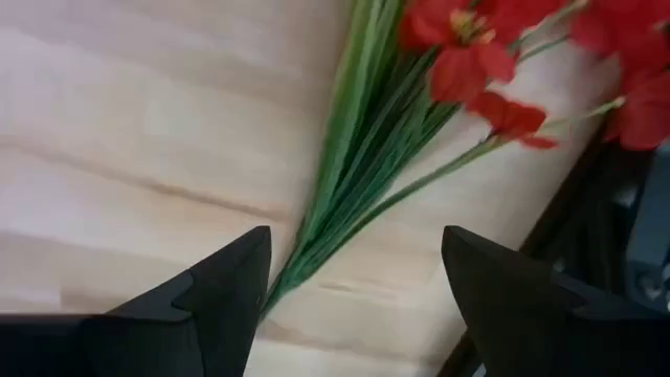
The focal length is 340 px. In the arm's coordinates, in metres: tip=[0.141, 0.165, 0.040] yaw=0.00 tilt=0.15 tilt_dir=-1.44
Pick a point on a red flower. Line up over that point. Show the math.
Red flower: pixel (460, 52)
Where the gripper would land: (357, 185)
Gap right in the image ≈ 0.028 m
Gap up in the image ≈ 0.055 m
Image right, in the arm's axes = (cos(yaw), sin(yaw)) = (cos(0.00), sin(0.00)) = (1.000, 0.000)
Image up, in the arm's axes = (-sin(yaw), cos(yaw)) = (0.000, 1.000)
Move = gap right · image right + gap up · image up = 0.028 · (1.000, 0.000) + 0.055 · (0.000, 1.000) = (0.028, 0.055) m
Goal = tip + move = (0.141, 0.165) + (0.028, 0.055) = (0.169, 0.220) m
Distance to move = √(0.028² + 0.055²) = 0.062 m
Lined up before the move (within 0.02 m)? 0.062 ≥ 0.02, so no
